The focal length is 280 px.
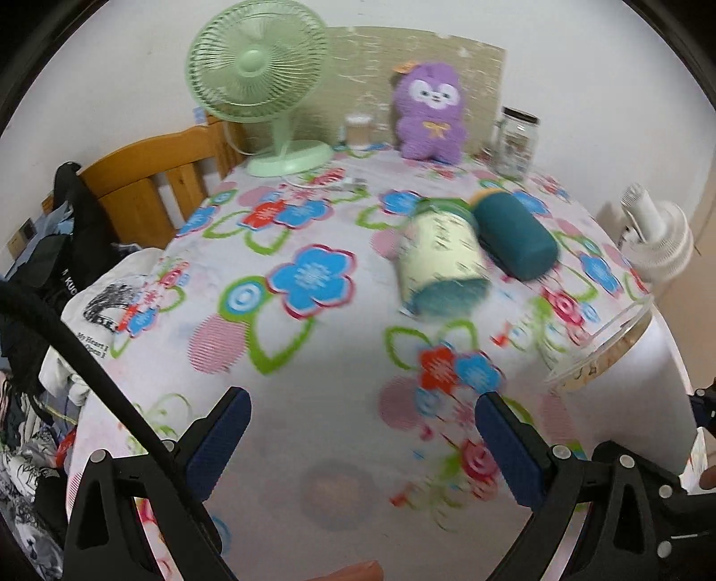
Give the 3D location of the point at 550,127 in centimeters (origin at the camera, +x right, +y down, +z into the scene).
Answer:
(46.2, -45.3, 43.3)

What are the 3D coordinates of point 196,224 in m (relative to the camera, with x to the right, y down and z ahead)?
(-0.239, -0.129, 0.335)

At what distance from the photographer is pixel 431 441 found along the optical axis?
16.0 cm

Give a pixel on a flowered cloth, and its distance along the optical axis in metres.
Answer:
[309, 277], 0.256 metres

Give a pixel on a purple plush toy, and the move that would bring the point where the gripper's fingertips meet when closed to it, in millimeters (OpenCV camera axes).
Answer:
(430,114), offset (126, -395, 263)

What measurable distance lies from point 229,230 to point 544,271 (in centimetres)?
37.4

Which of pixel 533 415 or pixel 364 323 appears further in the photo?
pixel 364 323

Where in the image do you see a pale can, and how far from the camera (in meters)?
[441,262], 0.180 meters

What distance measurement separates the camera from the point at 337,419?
17.1 centimetres

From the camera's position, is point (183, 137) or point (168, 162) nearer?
point (183, 137)

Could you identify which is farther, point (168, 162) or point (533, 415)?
point (168, 162)

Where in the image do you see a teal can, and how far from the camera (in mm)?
[515,237], 229 mm

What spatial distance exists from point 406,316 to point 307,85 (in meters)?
0.370

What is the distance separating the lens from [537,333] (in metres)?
0.210

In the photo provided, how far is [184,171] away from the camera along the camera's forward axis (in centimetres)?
51.5

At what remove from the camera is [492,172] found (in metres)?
0.450

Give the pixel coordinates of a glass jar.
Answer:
(515, 143)

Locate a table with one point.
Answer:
(313, 402)

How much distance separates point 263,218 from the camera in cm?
32.9

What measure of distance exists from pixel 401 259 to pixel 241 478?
204 mm

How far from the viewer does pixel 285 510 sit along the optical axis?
0.428 feet

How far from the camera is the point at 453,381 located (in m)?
0.187

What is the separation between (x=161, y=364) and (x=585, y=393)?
1.207 ft
